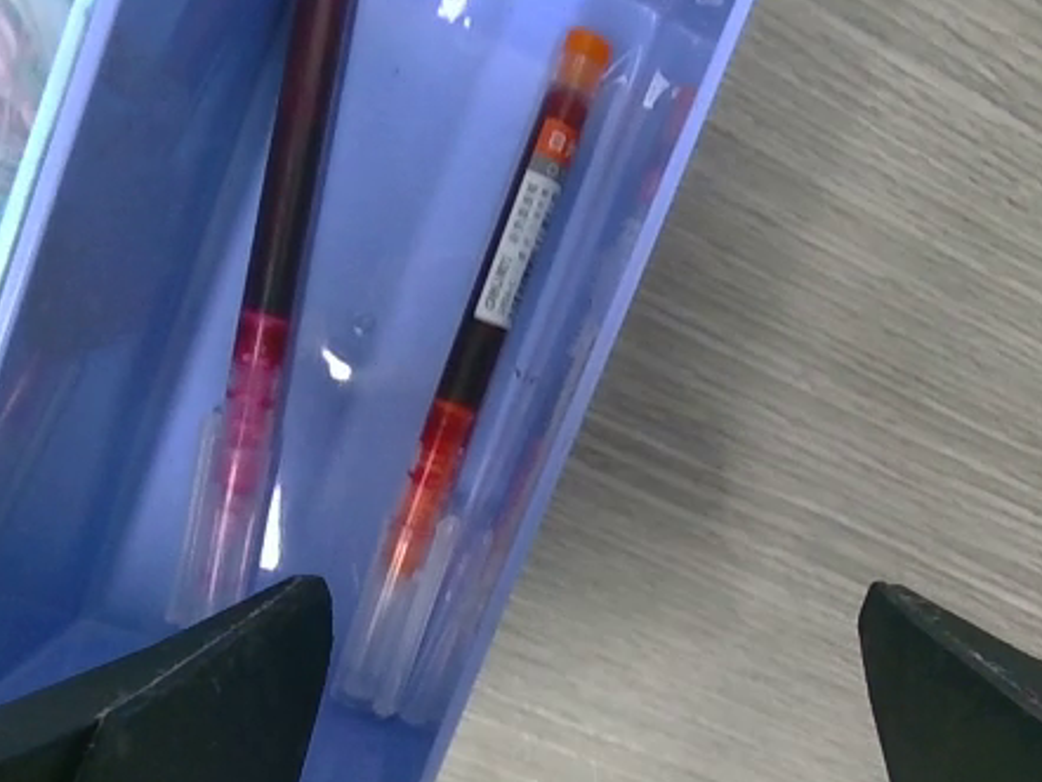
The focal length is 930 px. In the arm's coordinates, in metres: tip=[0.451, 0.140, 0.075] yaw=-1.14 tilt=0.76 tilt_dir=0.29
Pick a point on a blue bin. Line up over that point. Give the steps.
Blue bin: pixel (41, 561)
Going straight down, the gripper lands at: (560, 547)
Error right in the image ≈ -0.092 m
Error up in the image ≈ 0.005 m
Image right, in the arm's axes = (cos(yaw), sin(yaw)) = (cos(-1.14), sin(-1.14)) = (0.418, -0.909)
Image up, in the arm's axes = (-sin(yaw), cos(yaw)) = (0.909, 0.418)
Move = error right × image right + error up × image up = -0.092 × (0.418, -0.909) + 0.005 × (0.909, 0.418) = (-0.034, 0.086) m
Goal = tip + move = (0.451, 0.140) + (-0.034, 0.086) = (0.417, 0.226) m
Distance to move = √((-0.034)² + 0.086²) = 0.092 m
Lined up already (within 0.02 m)? 0.092 ≥ 0.02, so no
